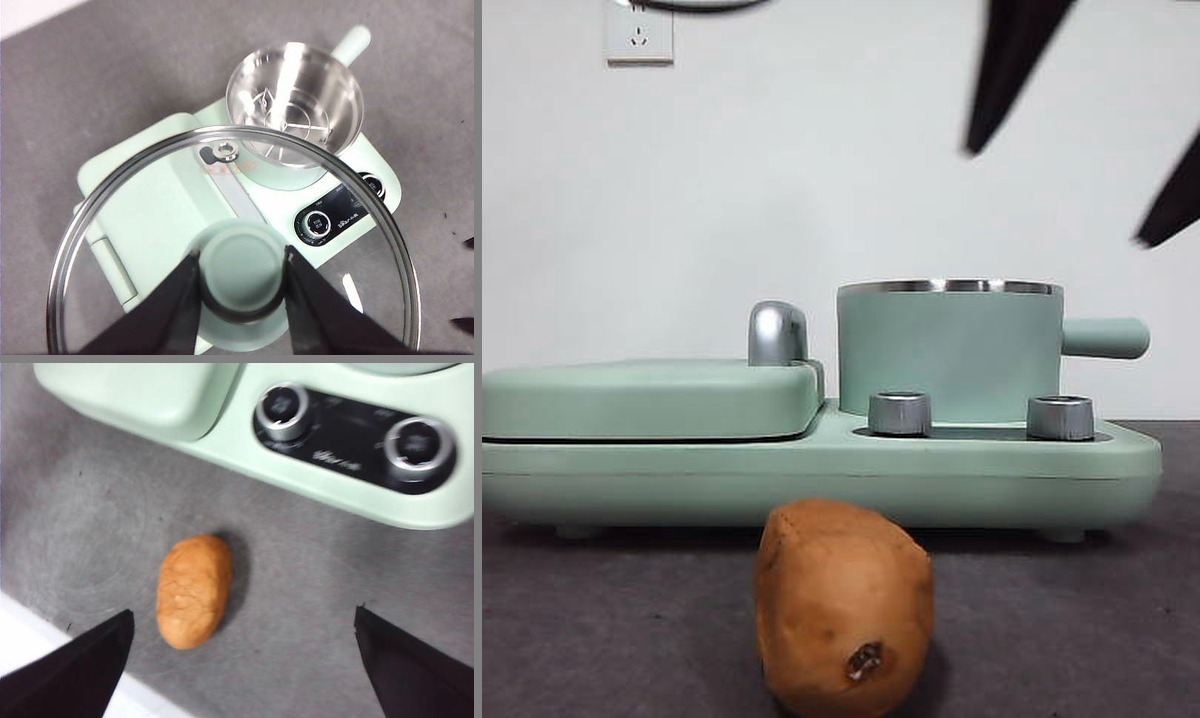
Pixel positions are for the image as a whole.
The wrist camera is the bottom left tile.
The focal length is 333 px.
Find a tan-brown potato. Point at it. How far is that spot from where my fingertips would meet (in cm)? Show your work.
Where the fingertips would meet: pixel (245, 619), depth ≈ 12.3 cm
Tan-brown potato: pixel (194, 592), depth ≈ 25.1 cm
Forward = object depth - fingertip depth = 25.1 - 12.3 = 12.8 cm
Right of the fingertips ≈ -3.7 cm
Down from the fingertips ≈ 1.0 cm
Total distance = √(forward² + right² + down²) = √(12.8² + (-3.7)² + 1.0²) = 13.4 cm
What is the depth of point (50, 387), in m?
0.273
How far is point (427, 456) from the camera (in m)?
0.190
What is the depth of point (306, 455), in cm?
22.7
